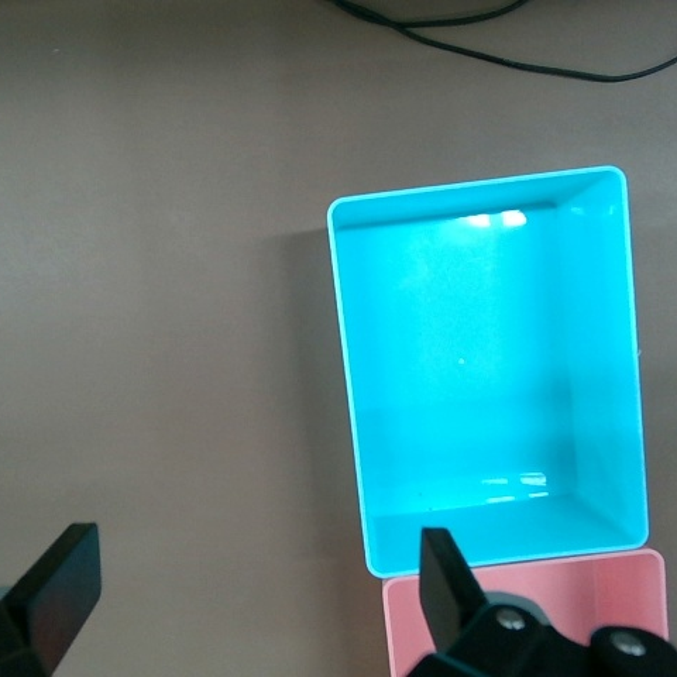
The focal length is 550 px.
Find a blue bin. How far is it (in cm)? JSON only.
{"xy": [484, 292], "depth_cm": 53.3}
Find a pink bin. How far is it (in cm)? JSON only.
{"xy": [587, 593], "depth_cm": 55.7}
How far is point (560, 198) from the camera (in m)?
0.496
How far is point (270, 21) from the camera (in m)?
0.520
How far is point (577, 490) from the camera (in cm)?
53.1
